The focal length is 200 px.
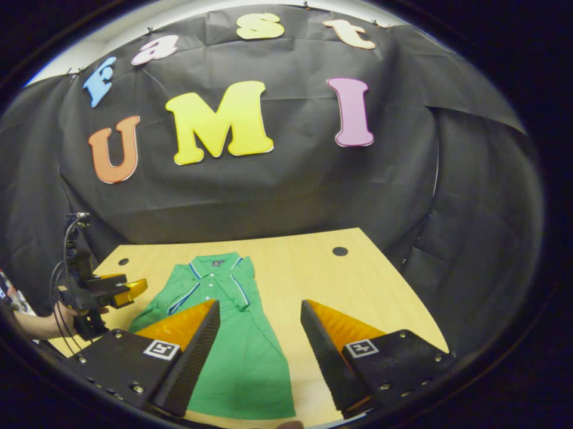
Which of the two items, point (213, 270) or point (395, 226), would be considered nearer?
point (213, 270)

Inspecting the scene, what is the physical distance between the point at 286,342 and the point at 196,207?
0.584m

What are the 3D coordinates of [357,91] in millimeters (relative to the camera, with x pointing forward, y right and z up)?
(506, 274, 490)

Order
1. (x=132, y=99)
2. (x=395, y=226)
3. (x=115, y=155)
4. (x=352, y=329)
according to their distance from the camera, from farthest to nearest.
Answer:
(x=395, y=226)
(x=115, y=155)
(x=132, y=99)
(x=352, y=329)

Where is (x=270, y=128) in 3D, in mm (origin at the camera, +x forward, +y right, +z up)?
(567, -44, 321)

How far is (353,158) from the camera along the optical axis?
62.7cm

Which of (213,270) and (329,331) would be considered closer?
(329,331)

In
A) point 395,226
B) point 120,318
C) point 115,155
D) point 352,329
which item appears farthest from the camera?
point 395,226

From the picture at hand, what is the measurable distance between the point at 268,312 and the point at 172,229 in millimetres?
550

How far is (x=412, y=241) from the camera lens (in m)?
0.816

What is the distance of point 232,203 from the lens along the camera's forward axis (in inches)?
25.98

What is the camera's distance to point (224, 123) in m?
0.543

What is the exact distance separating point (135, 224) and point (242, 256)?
512 mm

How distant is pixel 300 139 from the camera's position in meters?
0.589

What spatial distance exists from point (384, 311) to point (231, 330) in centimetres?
35.1

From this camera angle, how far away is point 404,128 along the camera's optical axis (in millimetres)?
576

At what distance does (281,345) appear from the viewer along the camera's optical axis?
0.294 metres

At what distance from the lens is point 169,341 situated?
2.63 inches

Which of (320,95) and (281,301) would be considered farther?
(320,95)

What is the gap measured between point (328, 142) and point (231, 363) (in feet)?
2.411

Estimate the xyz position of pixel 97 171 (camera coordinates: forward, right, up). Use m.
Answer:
(0.497, -0.806, 0.233)

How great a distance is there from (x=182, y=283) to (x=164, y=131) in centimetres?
59.8

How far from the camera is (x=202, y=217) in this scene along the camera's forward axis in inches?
26.35
